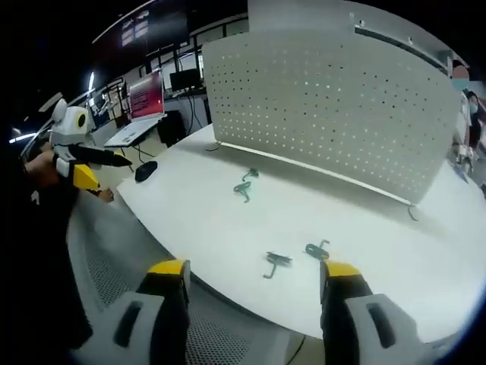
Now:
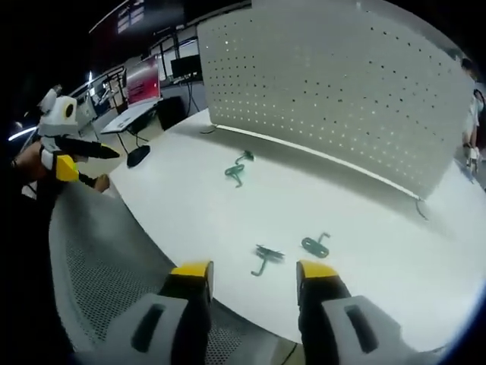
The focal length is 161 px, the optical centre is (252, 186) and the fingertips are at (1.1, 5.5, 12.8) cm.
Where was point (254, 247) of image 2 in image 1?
[264, 254]
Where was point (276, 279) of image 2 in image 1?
[286, 281]
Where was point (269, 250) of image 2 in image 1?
[278, 256]
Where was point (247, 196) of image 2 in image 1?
[255, 210]
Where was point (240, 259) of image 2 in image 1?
[252, 265]
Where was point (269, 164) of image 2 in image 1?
[273, 181]
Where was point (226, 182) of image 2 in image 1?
[234, 198]
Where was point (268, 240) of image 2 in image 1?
[276, 247]
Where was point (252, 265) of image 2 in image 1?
[264, 269]
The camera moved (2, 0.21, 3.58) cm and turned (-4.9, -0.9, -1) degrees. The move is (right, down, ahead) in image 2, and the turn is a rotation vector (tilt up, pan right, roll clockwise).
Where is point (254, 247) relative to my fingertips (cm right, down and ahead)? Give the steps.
Match in image 1: (264, 254)
Lens distortion: too large to triangulate
Depth ≈ 23.0 cm
Right of the camera ≈ 0.2 cm
Down from the camera ≈ 9.1 cm
From the fingertips = (right, down, depth) - fingertips = (0.2, 9.1, 23.0) - (1.1, 5.5, 12.8) = (-0.9, 3.6, 10.2) cm
If I closed now, would that point be between the fingertips? no
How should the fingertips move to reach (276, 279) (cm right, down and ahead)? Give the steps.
Match in image 1: (286, 281)
Lens distortion: too large to triangulate
Depth ≈ 19.3 cm
Right of the camera ≈ 3.3 cm
Down from the camera ≈ 12.7 cm
From the fingertips = (right, down, depth) - fingertips = (3.3, 12.7, 19.3) - (1.1, 5.5, 12.8) = (2.2, 7.2, 6.5) cm
If I closed now, would that point be between the fingertips? no
